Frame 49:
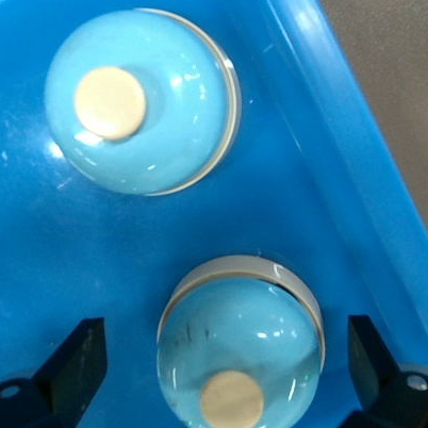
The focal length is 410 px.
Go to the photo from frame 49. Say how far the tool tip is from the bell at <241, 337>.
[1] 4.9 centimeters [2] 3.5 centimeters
2
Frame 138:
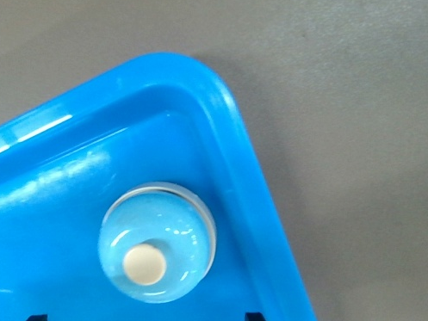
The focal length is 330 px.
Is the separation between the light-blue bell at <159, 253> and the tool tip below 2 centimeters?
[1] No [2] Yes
1
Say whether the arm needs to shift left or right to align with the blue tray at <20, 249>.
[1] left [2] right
1
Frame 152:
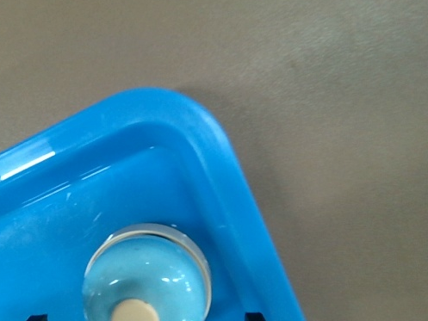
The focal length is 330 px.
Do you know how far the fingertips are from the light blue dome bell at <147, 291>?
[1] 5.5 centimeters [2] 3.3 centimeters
2
